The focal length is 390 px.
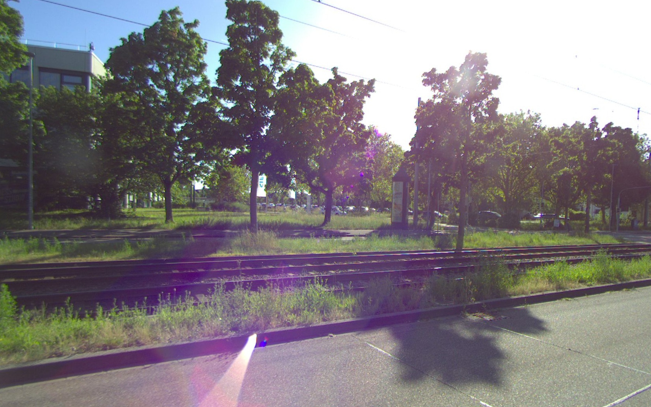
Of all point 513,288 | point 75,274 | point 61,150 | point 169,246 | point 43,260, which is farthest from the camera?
point 61,150

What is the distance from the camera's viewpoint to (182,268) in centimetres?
1038

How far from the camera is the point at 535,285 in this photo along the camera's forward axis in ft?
24.8

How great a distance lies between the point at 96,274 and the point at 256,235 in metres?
6.19

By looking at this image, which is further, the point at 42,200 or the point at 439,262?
the point at 42,200

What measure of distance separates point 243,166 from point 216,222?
12.3 meters

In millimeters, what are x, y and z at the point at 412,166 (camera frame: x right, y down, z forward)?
(8438, -3455, 37484)

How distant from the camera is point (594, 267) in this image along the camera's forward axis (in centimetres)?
923

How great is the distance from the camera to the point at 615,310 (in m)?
6.26

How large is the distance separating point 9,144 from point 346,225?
71.3 feet

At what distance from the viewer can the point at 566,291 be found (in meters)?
7.59

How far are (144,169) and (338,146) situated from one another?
14356 millimetres

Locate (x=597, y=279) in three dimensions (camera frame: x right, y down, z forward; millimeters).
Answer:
(6257, 1684, 8720)

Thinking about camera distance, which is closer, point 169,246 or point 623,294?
point 623,294

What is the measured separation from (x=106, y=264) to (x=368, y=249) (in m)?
8.65

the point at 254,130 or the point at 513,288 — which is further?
the point at 254,130

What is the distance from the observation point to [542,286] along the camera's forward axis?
768 centimetres

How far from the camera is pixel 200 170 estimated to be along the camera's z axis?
1117 inches

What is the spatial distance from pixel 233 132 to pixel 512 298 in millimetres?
9381

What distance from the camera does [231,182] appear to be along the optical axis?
48935 mm

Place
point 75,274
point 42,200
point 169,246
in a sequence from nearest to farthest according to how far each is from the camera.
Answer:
point 75,274 < point 169,246 < point 42,200

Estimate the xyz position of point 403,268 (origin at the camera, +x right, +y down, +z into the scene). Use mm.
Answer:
(2160, 1720, 10531)

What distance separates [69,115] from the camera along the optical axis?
93.6ft
